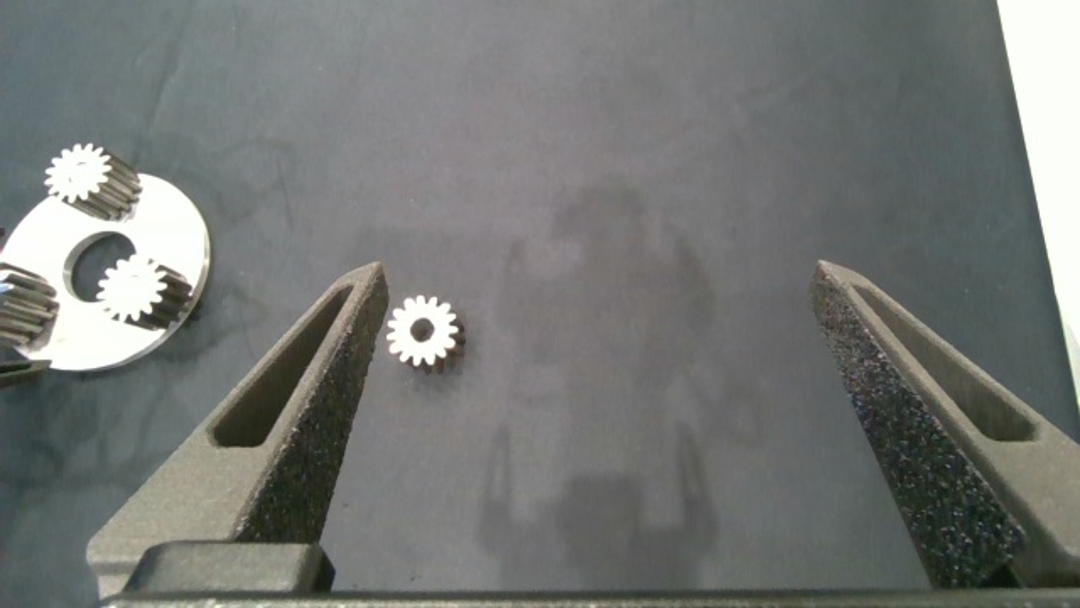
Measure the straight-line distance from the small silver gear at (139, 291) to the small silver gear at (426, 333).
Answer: 17.5 centimetres
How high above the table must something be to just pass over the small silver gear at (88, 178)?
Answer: 3.6 centimetres
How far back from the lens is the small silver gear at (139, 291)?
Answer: 32.9 centimetres
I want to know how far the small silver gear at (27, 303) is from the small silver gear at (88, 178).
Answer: 8.5 centimetres
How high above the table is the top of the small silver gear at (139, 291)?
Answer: 3.3 centimetres
